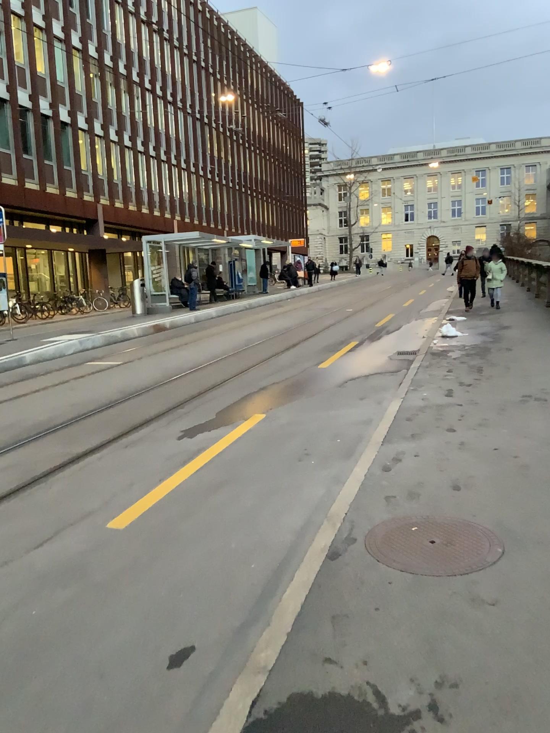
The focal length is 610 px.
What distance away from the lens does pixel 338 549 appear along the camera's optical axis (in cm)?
340

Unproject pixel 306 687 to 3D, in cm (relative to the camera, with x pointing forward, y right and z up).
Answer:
(231, 12, -125)

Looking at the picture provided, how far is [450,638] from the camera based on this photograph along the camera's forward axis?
2.52 meters

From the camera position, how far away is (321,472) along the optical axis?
484 centimetres

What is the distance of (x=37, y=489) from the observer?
190 inches

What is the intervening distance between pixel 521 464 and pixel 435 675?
2422mm

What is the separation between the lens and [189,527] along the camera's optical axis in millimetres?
4055

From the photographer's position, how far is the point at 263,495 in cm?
450

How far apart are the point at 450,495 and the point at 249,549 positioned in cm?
137

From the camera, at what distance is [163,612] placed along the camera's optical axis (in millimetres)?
3039

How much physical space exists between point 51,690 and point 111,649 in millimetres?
313

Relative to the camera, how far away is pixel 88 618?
9.94 feet

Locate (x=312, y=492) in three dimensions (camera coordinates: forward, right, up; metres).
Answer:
(4.45, 0.28, -0.98)

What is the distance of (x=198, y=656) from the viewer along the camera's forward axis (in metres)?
2.67

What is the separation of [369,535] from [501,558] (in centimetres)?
73

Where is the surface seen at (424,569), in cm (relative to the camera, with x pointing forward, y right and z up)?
(309, 76, -107)
